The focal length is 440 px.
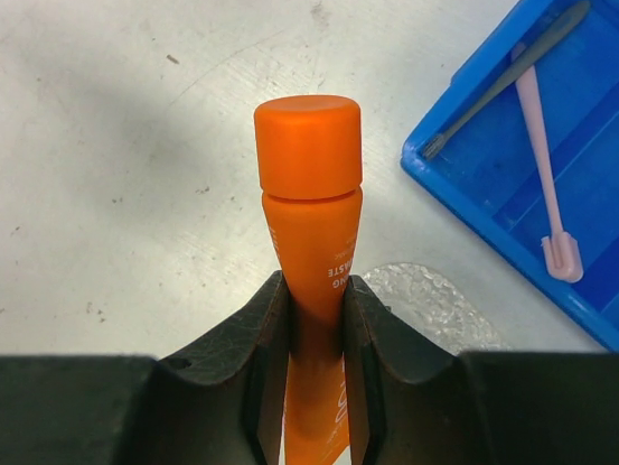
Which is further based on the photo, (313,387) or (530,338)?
(530,338)

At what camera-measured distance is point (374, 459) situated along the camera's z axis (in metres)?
0.078

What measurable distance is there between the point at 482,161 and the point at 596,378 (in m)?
0.338

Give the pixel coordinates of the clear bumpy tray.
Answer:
[428, 297]

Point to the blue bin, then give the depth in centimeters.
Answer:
(428,157), 29.2 centimeters

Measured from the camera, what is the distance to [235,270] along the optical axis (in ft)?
1.254

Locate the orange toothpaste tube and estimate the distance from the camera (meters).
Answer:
[307,174], 0.108 meters

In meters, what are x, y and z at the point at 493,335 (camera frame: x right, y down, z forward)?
(0.151, 0.085, 0.356)

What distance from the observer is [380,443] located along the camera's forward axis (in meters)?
0.071

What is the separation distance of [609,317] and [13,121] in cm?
53.2

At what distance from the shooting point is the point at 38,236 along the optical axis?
0.404m

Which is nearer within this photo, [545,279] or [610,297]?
[545,279]

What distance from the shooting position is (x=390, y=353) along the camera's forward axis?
0.080 metres

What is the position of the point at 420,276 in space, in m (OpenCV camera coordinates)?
(0.091, 0.036, 0.361)

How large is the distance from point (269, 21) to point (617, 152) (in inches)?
11.59

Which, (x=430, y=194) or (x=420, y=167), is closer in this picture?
(x=420, y=167)

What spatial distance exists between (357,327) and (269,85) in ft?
0.984

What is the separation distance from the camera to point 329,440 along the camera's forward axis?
15.3cm

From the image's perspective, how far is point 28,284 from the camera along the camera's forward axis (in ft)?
1.344

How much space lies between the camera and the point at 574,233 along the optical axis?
338 mm
